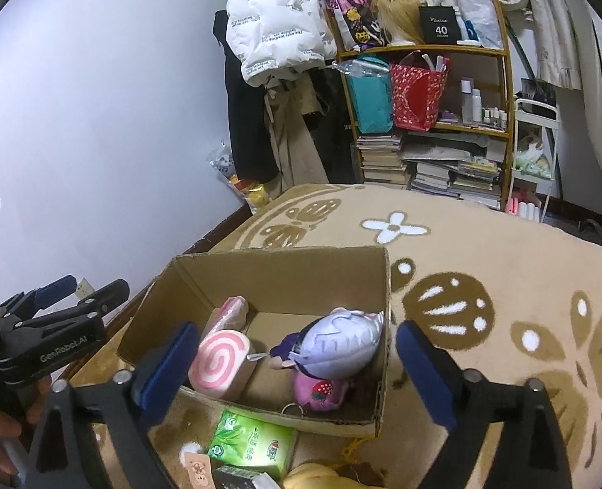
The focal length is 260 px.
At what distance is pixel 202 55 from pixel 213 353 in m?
1.32

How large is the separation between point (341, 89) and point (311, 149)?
340 mm

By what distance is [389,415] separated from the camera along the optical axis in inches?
7.61

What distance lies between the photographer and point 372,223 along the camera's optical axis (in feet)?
1.40

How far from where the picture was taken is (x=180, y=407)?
0.24 m

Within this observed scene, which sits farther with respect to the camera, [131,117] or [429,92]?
[131,117]

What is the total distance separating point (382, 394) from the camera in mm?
121

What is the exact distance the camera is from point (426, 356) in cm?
7.9

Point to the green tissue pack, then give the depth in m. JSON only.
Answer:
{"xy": [253, 441], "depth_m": 0.177}

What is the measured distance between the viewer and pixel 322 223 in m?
0.47

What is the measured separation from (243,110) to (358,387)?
1055 mm

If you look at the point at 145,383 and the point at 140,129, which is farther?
the point at 140,129

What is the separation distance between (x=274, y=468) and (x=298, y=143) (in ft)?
3.69

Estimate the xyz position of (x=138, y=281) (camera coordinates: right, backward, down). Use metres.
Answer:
(-0.769, -1.026, 0.169)

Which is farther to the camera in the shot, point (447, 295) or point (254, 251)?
point (447, 295)

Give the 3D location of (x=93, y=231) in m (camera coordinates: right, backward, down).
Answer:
(-0.868, -0.810, -0.064)

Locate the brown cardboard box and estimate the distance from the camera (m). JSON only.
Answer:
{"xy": [282, 275], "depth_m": 0.262}

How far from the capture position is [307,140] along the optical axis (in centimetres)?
106.6

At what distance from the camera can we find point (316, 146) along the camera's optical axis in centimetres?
109.8
